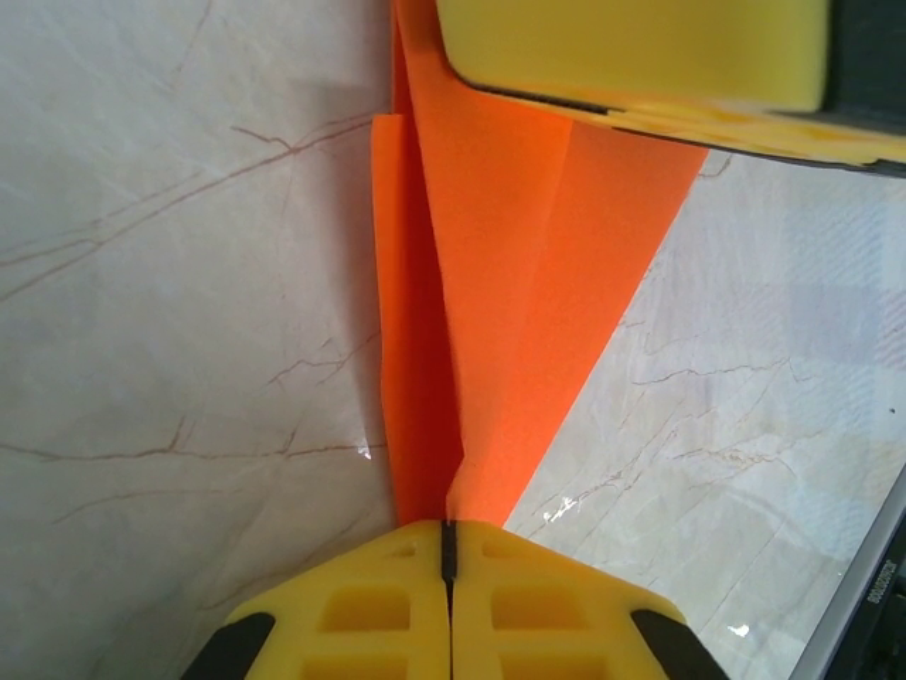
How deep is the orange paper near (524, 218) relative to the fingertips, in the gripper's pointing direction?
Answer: 0.9 inches.
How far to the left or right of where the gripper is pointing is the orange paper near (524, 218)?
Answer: Right 0.5 inches.
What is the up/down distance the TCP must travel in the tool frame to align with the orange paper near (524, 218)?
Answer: Up 2.0 inches.
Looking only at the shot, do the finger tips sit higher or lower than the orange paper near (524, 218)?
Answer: Lower.
